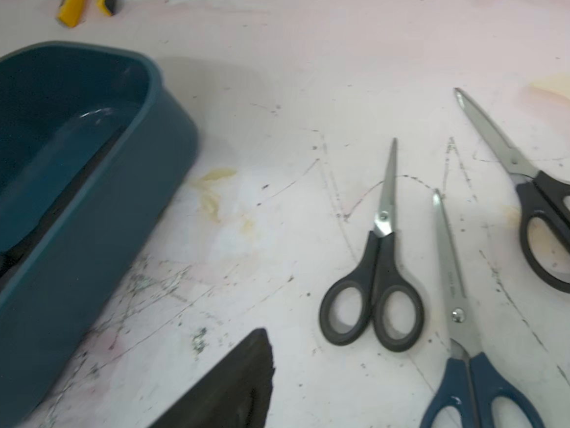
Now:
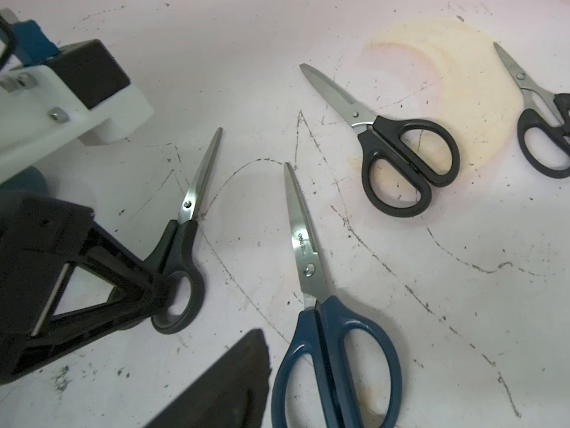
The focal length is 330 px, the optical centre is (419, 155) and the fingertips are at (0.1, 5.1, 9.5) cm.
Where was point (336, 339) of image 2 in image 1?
[486, 401]
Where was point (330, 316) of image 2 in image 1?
[480, 375]
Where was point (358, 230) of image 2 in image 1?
[508, 286]
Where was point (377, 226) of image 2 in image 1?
[529, 289]
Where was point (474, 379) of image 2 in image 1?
out of view
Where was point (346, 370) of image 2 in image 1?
out of view
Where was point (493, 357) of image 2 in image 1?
out of view
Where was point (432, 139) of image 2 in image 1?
out of view
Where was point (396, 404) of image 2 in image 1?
out of view
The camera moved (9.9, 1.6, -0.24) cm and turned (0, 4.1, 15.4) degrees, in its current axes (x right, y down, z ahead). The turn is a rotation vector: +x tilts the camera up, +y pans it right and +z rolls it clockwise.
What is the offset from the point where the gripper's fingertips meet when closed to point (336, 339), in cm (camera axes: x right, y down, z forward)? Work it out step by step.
Same point in image 1: (486, 401)
Lens distortion: small
With the camera's turn undone = (486, 401) rotated by (0, -4.1, -15.4) degrees = (523, 373)
Shift in x = 523 - 336 = 187 px
Pixels from centre = 523 - 419 = 104 px
Depth = (focal length · move right - pixels from centre · move ahead) / shift = (330 · 9.9 - 104 · (-0.24)) / 187 = (3267 - (-24.96)) / 187 = 3291.96 / 187 = 17.6 cm
Right of the camera ≈ -4.5 cm
Down from the camera ≈ 9.1 cm
From the fingertips = (right, down, depth) - fingertips = (-4.5, 9.1, 17.6) - (0.1, 5.1, 9.5) = (-4.6, 4.0, 8.1) cm
Between the fingers? no
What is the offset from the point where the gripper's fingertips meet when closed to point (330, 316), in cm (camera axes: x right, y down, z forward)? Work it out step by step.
Same point in image 1: (480, 375)
Lens distortion: small
With the camera's turn undone = (480, 375) rotated by (0, -4.1, -15.4) degrees = (511, 351)
Shift in x = 511 - 330 = 181 px
Pixels from centre = 511 - 419 = 92 px
Depth = (focal length · move right - pixels from centre · move ahead) / shift = (330 · 9.9 - 92 · (-0.24)) / 181 = (3267 - (-22.08)) / 181 = 3289.08 / 181 = 18.2 cm
Right of the camera ≈ -4.9 cm
Down from the camera ≈ 8.3 cm
From the fingertips = (right, down, depth) - fingertips = (-4.9, 8.3, 18.2) - (0.1, 5.1, 9.5) = (-5.0, 3.2, 8.7) cm
Between the fingers? no
